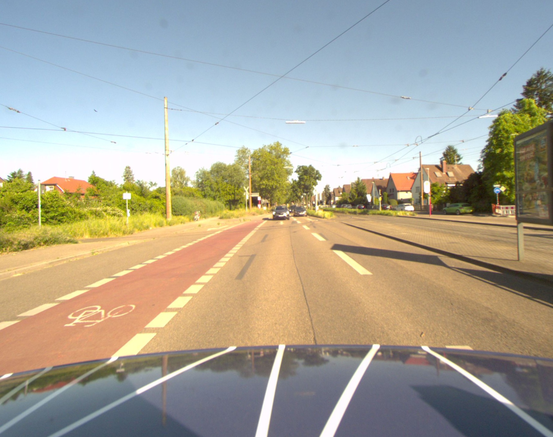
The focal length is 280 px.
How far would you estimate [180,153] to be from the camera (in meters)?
23.5

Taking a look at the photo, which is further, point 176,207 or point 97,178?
point 97,178

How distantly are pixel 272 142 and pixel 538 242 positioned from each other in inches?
2674

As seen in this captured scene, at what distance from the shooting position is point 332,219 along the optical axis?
88.2 ft

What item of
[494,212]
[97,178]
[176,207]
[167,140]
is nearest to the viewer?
[167,140]

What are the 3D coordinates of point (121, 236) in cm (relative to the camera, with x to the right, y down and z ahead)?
(-880, 97, 1608)

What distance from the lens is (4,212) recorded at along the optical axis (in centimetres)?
1569

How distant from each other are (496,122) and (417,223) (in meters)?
20.4

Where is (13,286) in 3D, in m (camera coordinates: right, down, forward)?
(-5.98, 1.54, 6.57)

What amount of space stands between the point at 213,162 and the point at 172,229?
38.1 m

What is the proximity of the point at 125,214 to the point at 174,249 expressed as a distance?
1485 centimetres

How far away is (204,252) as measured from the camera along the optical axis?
1021 cm

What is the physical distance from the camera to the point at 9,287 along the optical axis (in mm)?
6538

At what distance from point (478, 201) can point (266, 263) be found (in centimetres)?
3718

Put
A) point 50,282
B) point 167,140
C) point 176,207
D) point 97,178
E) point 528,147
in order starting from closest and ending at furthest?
point 528,147 < point 50,282 < point 167,140 < point 176,207 < point 97,178

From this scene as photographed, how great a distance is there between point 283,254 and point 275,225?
13.1m

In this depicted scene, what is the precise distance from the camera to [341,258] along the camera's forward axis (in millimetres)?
8473

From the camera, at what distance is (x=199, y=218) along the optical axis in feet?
96.8

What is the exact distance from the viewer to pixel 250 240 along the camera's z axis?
44.0ft

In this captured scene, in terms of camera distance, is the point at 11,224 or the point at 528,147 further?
the point at 11,224

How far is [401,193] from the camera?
72.8 meters

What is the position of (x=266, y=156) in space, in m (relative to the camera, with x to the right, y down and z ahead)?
(-2.43, -15.52, 69.21)
